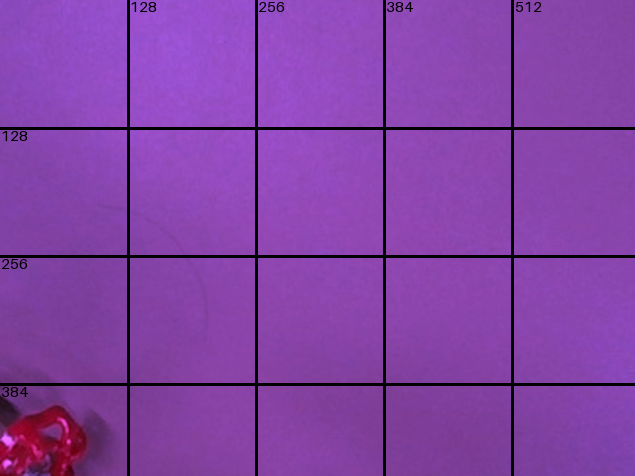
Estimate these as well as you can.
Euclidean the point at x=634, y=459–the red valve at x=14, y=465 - 0.23 meters
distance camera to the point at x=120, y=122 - 0.29 meters
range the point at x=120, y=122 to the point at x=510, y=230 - 0.15 meters
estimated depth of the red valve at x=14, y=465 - 0.25 meters
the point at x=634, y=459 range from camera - 0.28 meters
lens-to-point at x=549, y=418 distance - 0.28 meters
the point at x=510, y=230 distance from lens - 0.28 meters
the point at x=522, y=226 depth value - 0.28 meters
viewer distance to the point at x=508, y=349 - 0.28 meters
